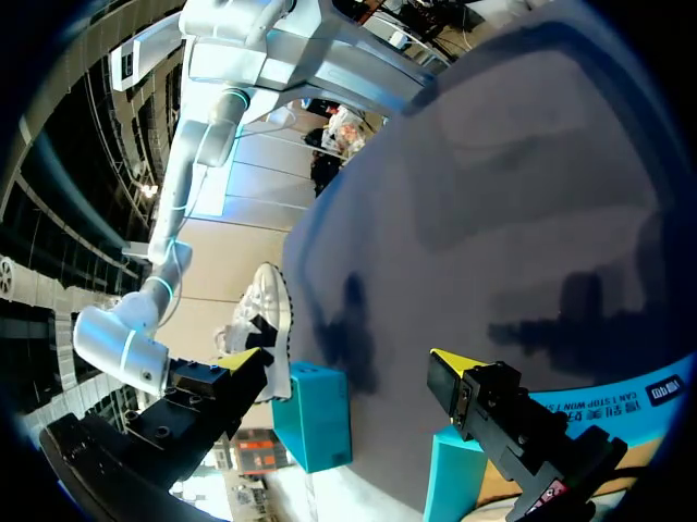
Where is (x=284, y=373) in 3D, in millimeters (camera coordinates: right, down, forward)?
(-121, 209, 403)

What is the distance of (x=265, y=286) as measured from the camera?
43.5 centimetres

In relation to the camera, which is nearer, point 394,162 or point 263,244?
point 394,162

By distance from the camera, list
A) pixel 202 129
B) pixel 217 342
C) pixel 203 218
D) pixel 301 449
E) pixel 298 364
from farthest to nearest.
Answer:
pixel 203 218 > pixel 217 342 > pixel 298 364 > pixel 301 449 > pixel 202 129

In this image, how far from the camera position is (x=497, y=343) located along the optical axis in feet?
0.854

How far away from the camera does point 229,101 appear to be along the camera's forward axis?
20.30 inches

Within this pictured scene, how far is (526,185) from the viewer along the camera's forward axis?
0.236 m

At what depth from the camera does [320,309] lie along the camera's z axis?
2.518 ft

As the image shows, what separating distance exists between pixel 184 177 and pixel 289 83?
42.6 centimetres

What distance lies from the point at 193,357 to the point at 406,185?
252.8 centimetres

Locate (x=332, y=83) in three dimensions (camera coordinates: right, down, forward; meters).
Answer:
(-0.051, -0.654, 0.629)

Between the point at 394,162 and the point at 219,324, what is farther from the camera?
the point at 219,324

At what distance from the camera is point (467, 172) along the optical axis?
327 mm

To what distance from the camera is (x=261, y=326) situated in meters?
0.408

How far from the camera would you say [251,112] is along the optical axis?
0.654 metres

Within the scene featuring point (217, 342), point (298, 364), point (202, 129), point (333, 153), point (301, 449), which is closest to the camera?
point (202, 129)

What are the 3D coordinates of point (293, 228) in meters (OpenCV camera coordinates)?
(-0.271, -0.190, 1.138)

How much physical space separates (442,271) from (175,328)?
248.2cm

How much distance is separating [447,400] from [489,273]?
264mm

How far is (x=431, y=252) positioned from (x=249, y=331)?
1.202 feet

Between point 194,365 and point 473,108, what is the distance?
1.649ft

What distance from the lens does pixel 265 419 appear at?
7.325 feet

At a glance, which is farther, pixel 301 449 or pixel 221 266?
pixel 221 266
